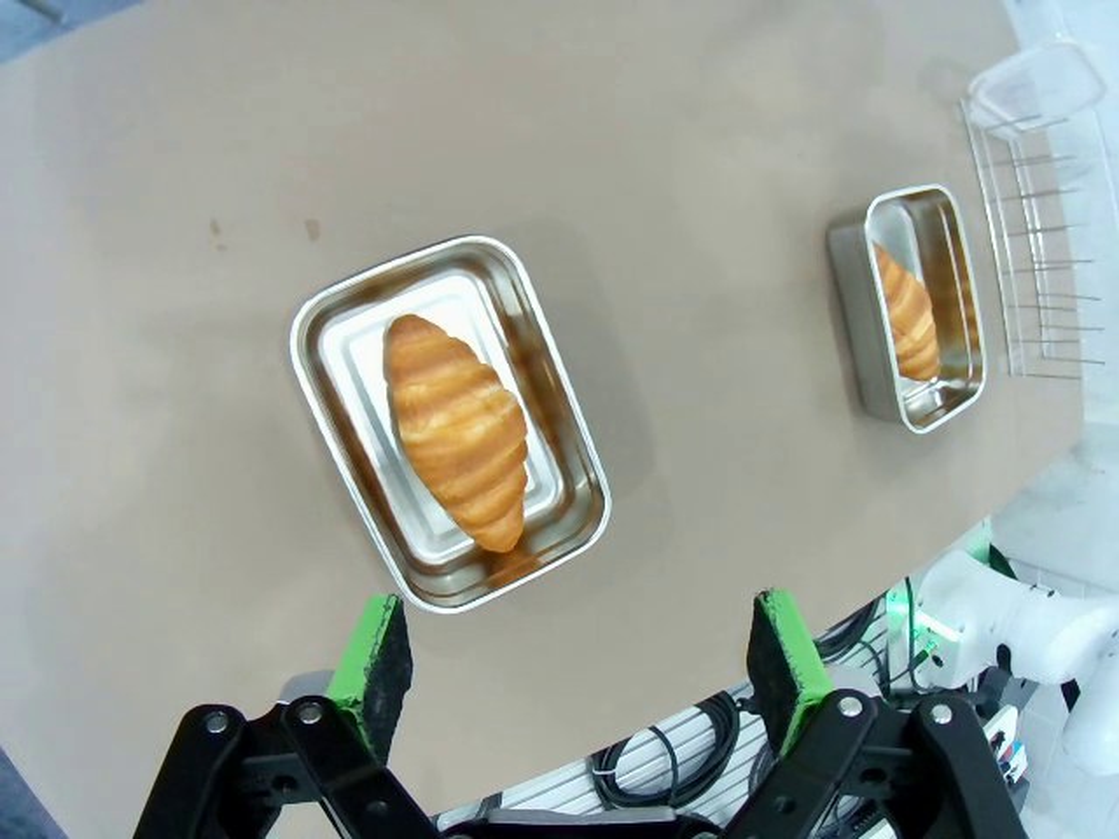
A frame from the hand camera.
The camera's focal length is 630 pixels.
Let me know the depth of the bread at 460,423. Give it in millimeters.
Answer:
Around 328 mm
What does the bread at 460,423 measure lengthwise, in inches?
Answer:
Around 4.9 in
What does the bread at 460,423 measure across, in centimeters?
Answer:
Around 6.4 cm
